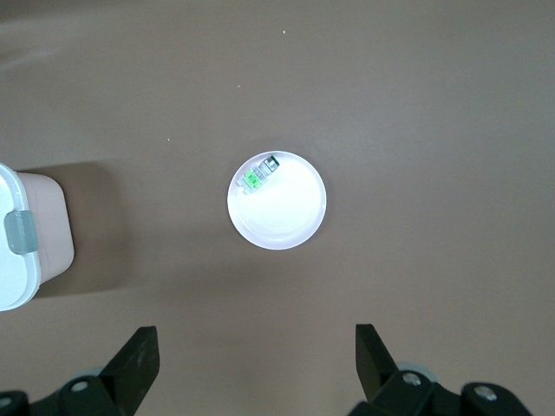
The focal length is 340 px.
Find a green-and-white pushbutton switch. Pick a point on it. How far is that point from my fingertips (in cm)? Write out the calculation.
Where the fingertips would meet: pixel (257, 331), depth ≈ 16.4 cm
Green-and-white pushbutton switch: pixel (255, 177), depth ≈ 61.1 cm
Forward = object depth − fingertip depth = 61.1 − 16.4 = 44.7 cm
Right of the fingertips ≈ -3.3 cm
Down from the fingertips ≈ -11.8 cm
Distance = √(forward² + right² + down²) = √(44.7² + (-3.3)² + (-11.8)²) = 46.3 cm
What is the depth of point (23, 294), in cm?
51.5
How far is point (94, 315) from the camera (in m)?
0.68
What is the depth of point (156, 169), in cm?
64.6
